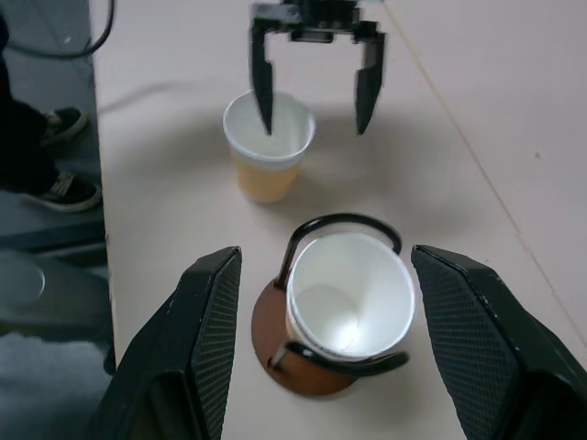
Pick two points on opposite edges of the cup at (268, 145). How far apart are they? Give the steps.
Real size: about 6.8 cm
Edges: (224, 128), (301, 159)
Size in pixels = sqrt((301 - 224)^2 + (159 - 128)^2) = 83 px
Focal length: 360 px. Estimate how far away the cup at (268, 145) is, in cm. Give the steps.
Depth = focal length * real size / size in pixels = 360 * 6.8 / 83 = 29.5 cm
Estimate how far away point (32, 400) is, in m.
0.85
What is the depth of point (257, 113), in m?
0.32
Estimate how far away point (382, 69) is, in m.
0.27
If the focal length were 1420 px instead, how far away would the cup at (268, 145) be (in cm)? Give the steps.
Depth = focal length * real size / size in pixels = 1420 * 6.8 / 83 = 116.3 cm
